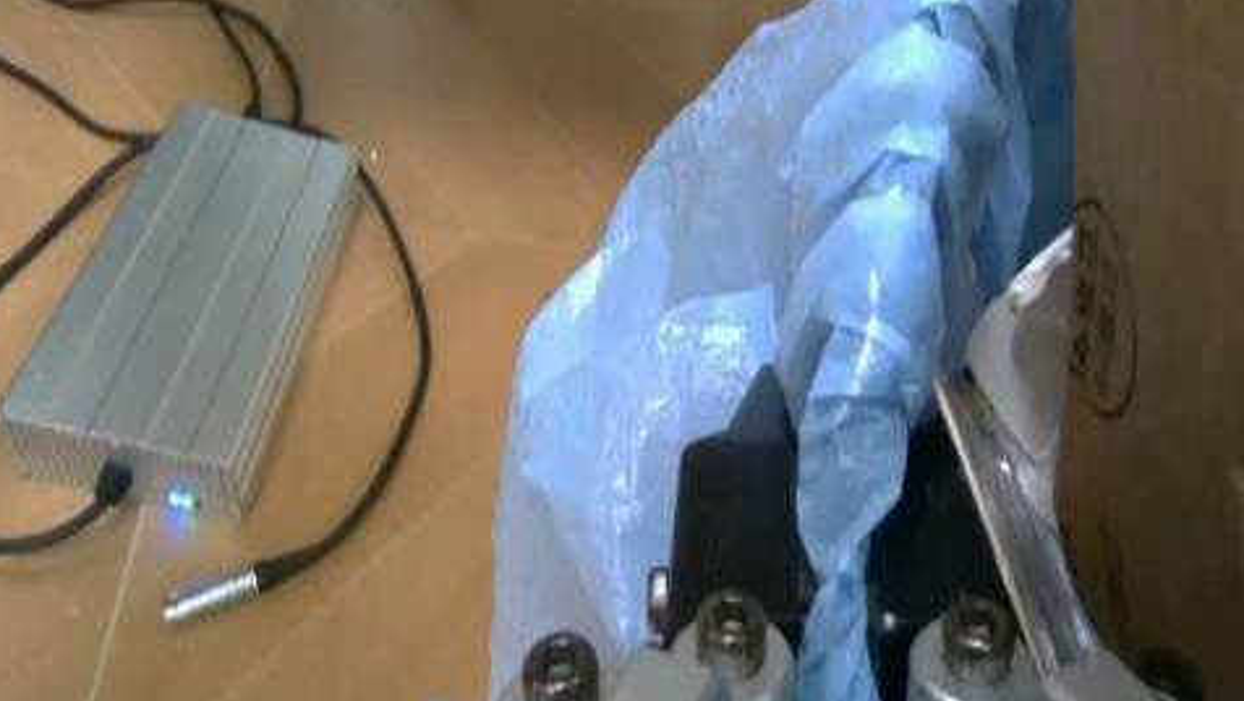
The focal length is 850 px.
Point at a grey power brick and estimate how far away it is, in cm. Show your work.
Location: (181, 336)
Opposite edges: (125, 453), (254, 122)
Apparent size = √((254 - 125)² + (453 - 122)²) = 355 px
Real size ≈ 24.4 cm
Distance from the camera = focal length · real size / apparent size = 850 · 24.4 / 355 = 58.4 cm
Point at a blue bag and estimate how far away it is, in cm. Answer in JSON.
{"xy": [691, 309], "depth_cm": 14.7}
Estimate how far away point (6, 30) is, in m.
0.703
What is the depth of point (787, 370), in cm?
11.9
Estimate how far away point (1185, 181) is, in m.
0.090
